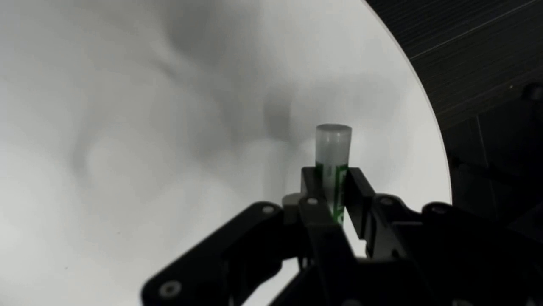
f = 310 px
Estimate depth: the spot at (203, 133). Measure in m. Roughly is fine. About 0.22 meters.
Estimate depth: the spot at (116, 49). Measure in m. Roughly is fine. About 0.19 meters.
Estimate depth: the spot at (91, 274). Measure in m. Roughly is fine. About 0.25 meters.
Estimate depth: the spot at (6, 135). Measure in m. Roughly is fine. About 0.21 meters.
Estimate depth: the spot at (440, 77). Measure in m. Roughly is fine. About 1.02 meters.
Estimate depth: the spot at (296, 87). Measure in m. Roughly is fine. About 0.21 meters.
